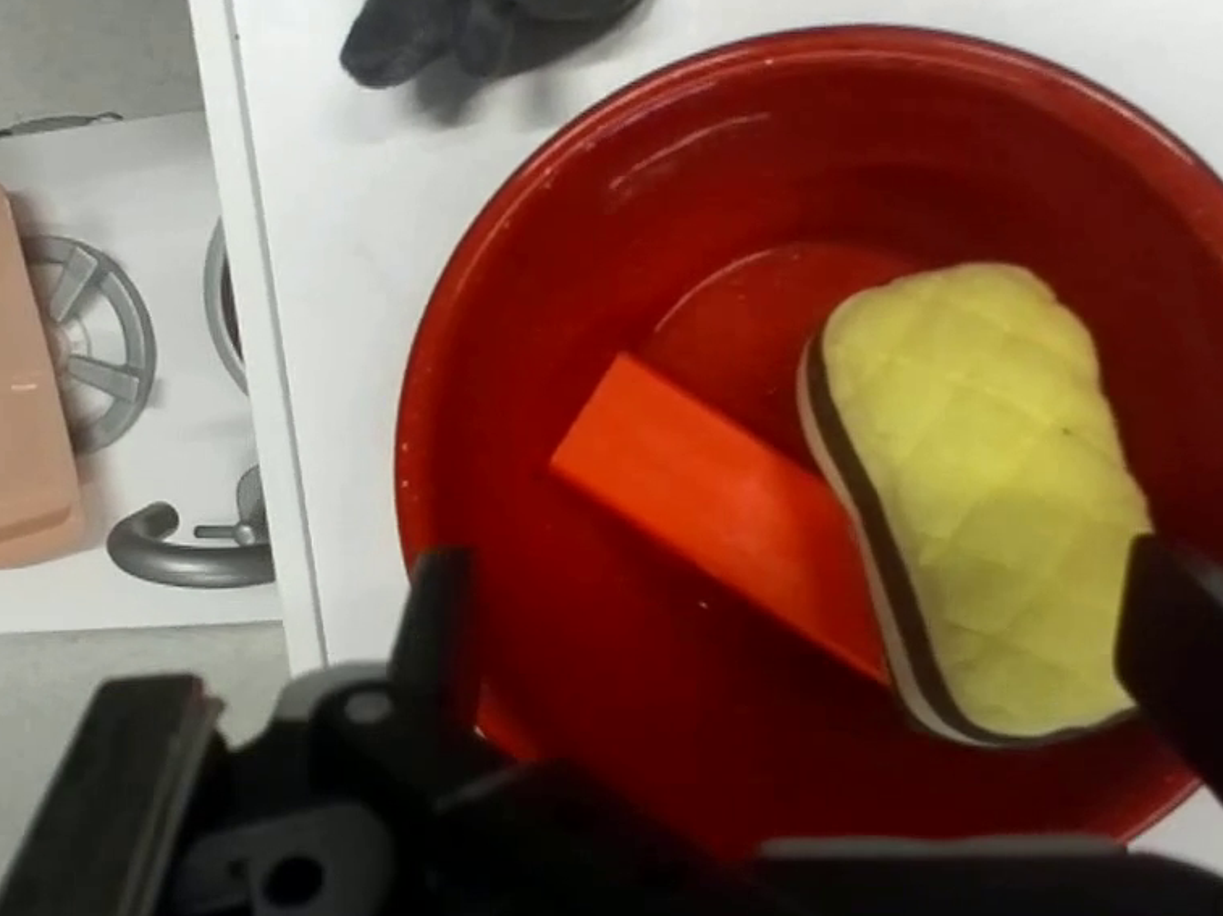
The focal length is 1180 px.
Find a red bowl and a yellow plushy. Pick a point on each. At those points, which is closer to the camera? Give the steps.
Red bowl: pixel (595, 252), depth ≈ 23.6 cm
Yellow plushy: pixel (989, 479), depth ≈ 20.2 cm
Depths: 20.2 < 23.6
Closer to the camera: yellow plushy
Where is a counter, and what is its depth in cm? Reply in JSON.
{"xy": [165, 170], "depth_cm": 67.7}
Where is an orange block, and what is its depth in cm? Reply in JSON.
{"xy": [713, 501], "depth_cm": 24.2}
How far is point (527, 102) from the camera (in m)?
0.26
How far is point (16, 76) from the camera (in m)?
1.14
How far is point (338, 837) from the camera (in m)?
0.11
